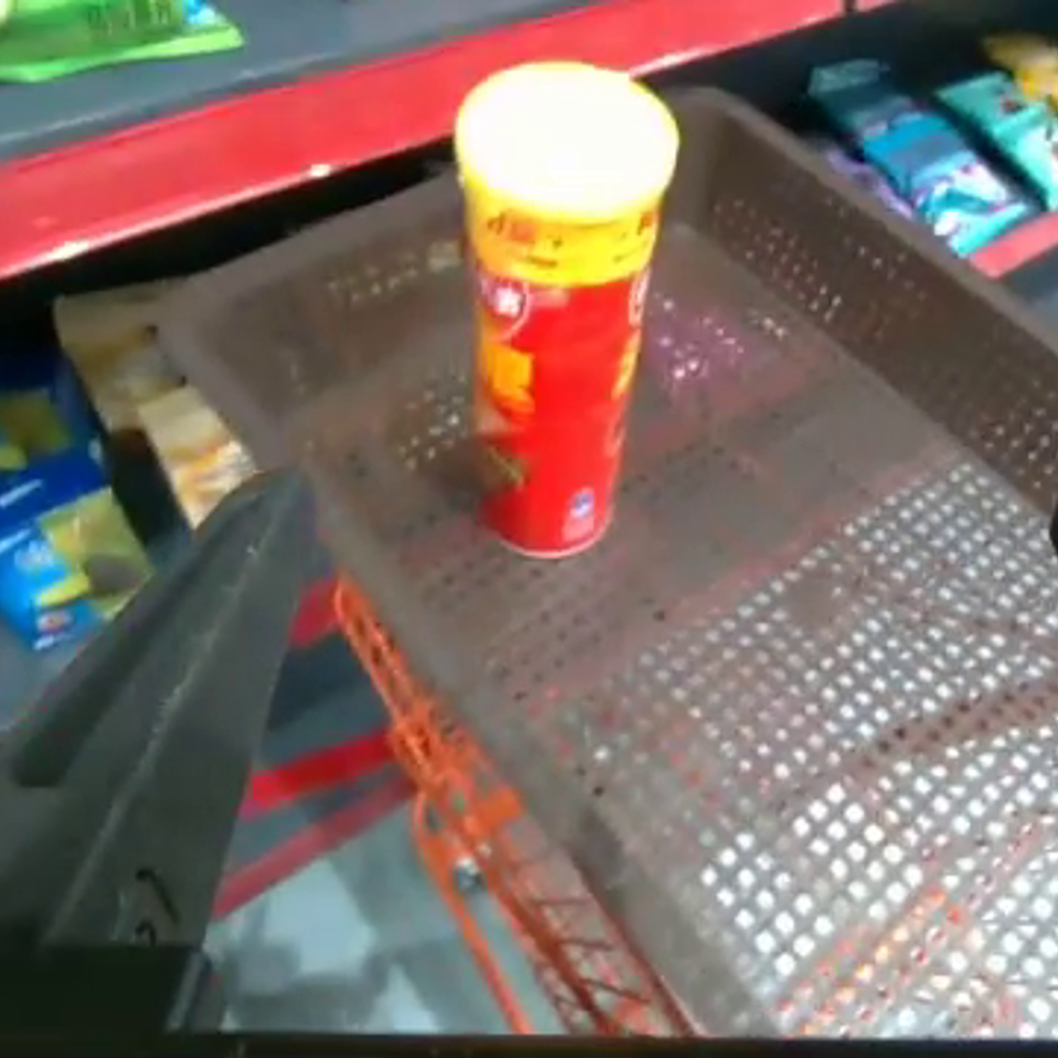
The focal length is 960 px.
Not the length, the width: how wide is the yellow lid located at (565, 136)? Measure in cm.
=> about 6.9 cm
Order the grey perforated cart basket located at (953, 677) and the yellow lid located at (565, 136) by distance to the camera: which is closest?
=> the yellow lid
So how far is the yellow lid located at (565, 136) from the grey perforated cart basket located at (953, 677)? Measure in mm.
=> about 297 mm
